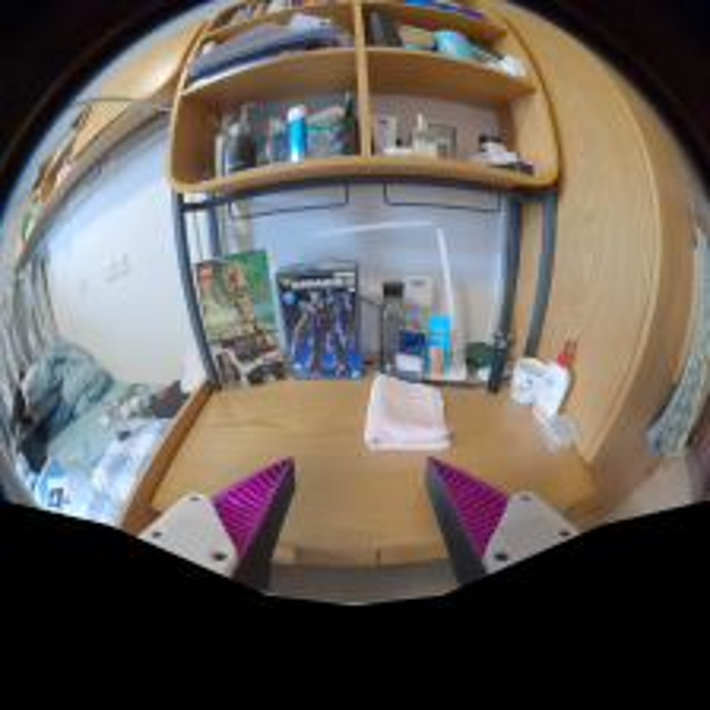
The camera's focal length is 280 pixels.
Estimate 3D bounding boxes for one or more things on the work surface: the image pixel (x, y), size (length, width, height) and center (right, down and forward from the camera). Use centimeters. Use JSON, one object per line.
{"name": "pink folded cloth", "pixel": [400, 416], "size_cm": [18.8, 16.7, 5.5], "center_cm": [11.6, 12.8, 59.0]}

